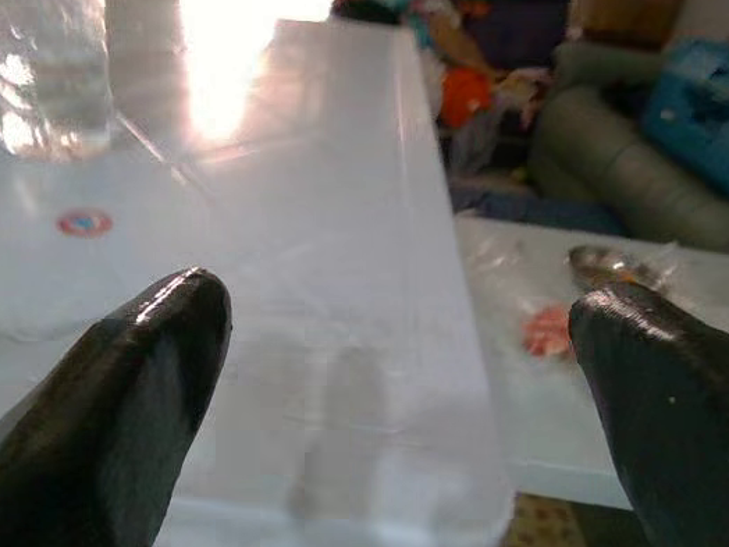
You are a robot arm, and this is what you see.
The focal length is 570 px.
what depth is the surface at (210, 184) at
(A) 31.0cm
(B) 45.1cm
A

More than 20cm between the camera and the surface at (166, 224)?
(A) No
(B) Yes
B

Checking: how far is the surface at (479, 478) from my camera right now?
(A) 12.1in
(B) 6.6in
B

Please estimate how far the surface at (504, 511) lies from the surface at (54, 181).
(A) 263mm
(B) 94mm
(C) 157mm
A

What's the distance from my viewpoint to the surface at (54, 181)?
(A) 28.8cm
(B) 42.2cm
A

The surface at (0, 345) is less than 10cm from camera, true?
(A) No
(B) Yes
A

